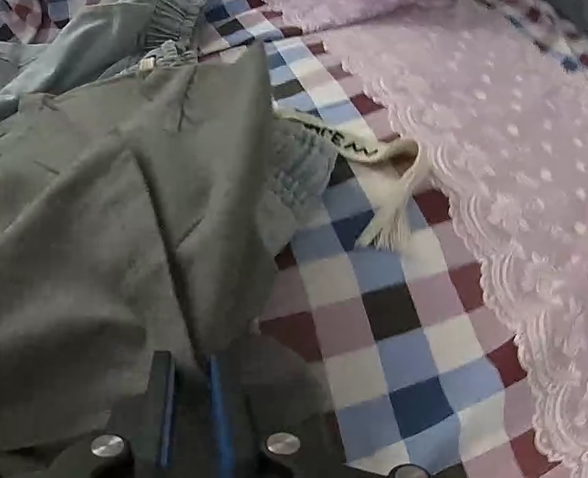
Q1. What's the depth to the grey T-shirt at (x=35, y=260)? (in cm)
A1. around 14.4 cm

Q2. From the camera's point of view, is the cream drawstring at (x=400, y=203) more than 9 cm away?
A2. yes

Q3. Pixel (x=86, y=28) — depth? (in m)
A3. around 0.310 m

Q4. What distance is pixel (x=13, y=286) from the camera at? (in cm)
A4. around 13.7 cm

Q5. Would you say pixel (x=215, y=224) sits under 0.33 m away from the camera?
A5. yes

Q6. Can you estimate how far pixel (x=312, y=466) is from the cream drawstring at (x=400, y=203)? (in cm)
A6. around 17.1 cm

